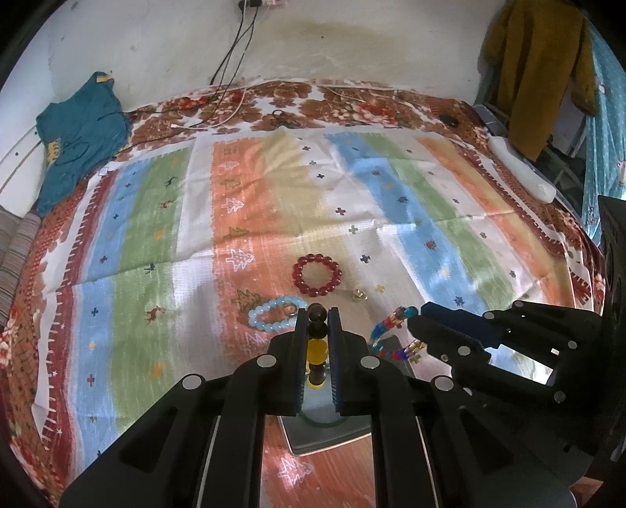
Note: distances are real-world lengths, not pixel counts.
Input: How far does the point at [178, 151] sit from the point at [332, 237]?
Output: 48.6cm
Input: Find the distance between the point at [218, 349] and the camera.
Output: 26.5cm
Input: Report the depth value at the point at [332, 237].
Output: 39.5cm
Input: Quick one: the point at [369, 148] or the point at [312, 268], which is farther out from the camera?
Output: the point at [369, 148]
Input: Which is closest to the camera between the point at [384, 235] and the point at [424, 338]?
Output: the point at [424, 338]
